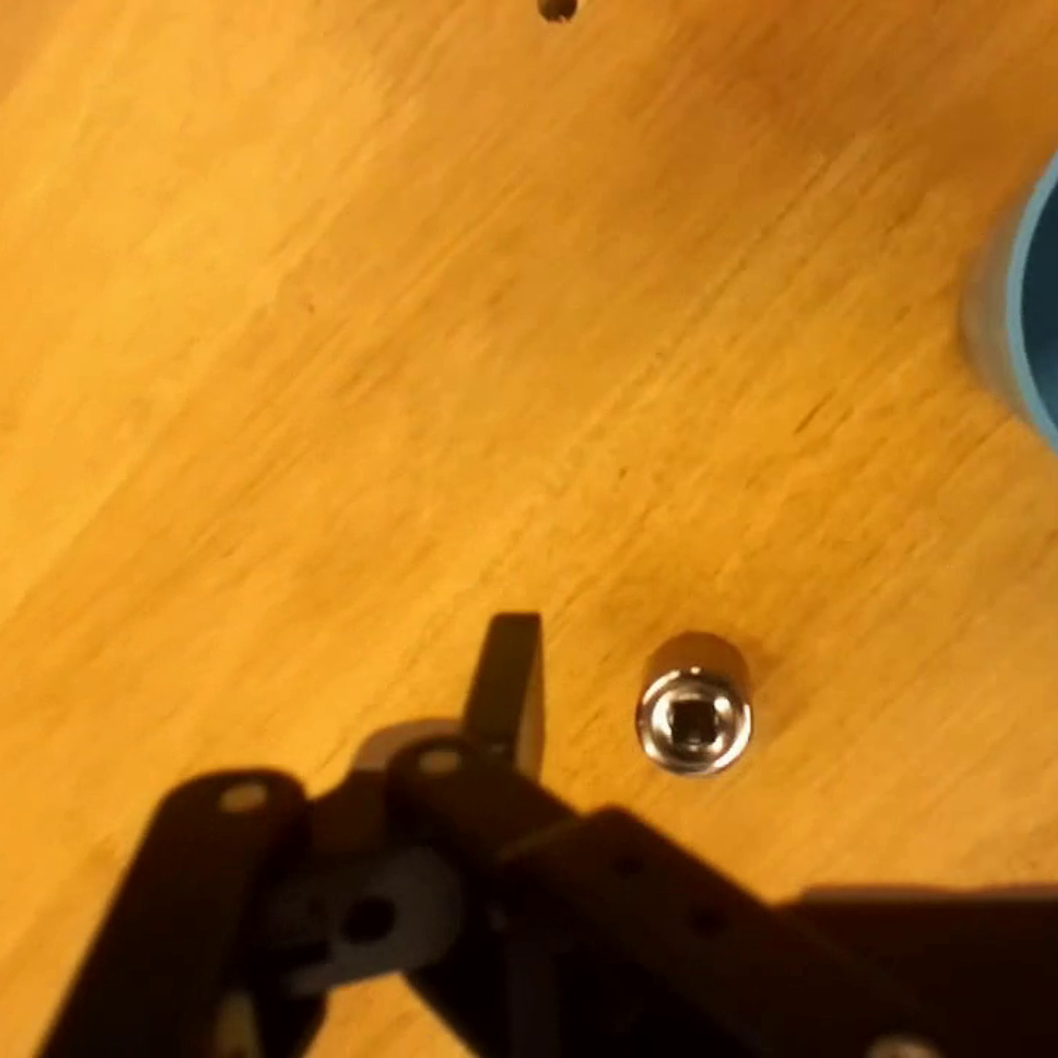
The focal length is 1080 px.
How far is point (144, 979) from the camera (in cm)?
8.3
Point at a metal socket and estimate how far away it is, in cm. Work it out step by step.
Pixel: (697, 722)
Edges: (638, 703), (750, 703)
Size in the image = 750 - 638 = 112 px
Physical size ≈ 2.6 cm
Distance = focal length × physical size / size in the image = 1080 × 2.6 / 112 = 25.1 cm
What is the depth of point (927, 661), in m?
0.267
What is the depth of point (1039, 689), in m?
0.266
